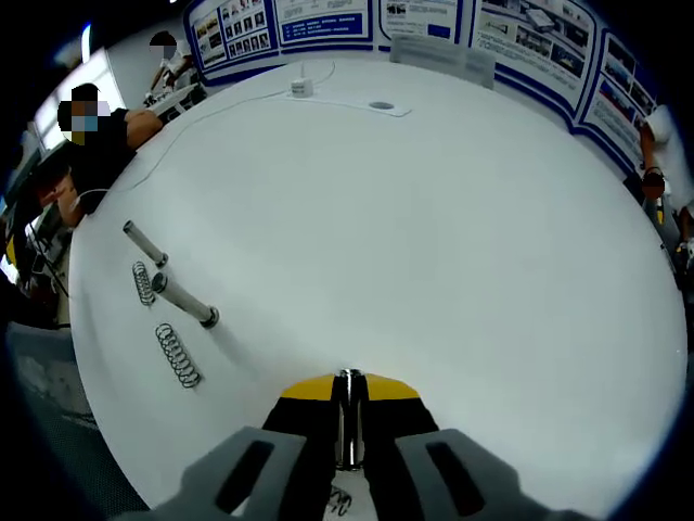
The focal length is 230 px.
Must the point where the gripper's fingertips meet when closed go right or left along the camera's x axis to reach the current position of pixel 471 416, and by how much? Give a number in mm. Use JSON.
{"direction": "right", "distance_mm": 68}

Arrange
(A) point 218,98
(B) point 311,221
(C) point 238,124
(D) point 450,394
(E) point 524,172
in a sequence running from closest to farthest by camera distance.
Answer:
(D) point 450,394 → (B) point 311,221 → (E) point 524,172 → (C) point 238,124 → (A) point 218,98

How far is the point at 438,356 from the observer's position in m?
0.124

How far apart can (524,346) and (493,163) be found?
0.224 m

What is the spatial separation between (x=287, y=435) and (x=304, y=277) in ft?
0.361

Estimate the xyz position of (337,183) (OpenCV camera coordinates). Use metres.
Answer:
(-0.012, -0.078, 0.202)

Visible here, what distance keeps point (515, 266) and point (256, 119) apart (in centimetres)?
42.0

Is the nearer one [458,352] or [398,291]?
[458,352]

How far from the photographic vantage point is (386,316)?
0.453ft

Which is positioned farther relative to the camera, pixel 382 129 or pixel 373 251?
pixel 382 129

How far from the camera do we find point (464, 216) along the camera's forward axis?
17.9 cm

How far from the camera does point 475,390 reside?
0.363 ft

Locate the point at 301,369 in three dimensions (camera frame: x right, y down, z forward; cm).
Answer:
(-2.9, 5.9, 12.3)

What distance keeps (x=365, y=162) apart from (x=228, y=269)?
16.7cm

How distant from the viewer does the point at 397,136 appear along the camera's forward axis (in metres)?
0.249

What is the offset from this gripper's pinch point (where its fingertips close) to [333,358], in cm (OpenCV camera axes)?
(-1.4, -0.9, 0.1)

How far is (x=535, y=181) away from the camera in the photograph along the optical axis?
21.4cm

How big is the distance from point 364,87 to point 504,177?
36.0cm

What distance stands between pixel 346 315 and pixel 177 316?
134mm

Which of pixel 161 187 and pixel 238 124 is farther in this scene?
pixel 238 124

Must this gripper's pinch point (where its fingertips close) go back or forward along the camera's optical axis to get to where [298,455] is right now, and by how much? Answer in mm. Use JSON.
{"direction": "back", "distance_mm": 80}

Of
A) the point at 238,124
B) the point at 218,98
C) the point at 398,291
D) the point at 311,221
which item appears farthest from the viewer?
the point at 218,98

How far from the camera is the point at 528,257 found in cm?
15.6

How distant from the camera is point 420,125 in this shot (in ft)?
0.885

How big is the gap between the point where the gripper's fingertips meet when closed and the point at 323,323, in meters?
0.036

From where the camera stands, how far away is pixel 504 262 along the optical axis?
15.5cm

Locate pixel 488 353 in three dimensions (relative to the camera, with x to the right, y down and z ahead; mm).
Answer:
(89, 55, 121)
